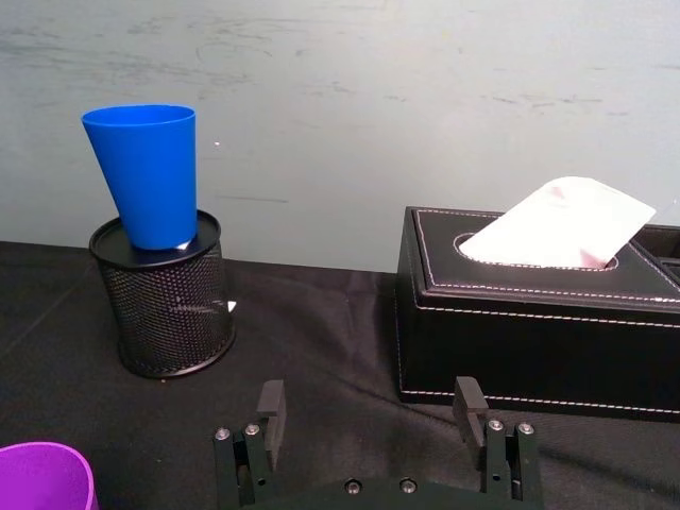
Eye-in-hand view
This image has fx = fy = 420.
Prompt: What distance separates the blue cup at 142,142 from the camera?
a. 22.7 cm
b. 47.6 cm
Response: a.

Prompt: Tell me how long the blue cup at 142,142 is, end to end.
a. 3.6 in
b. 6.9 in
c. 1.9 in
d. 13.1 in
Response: a.

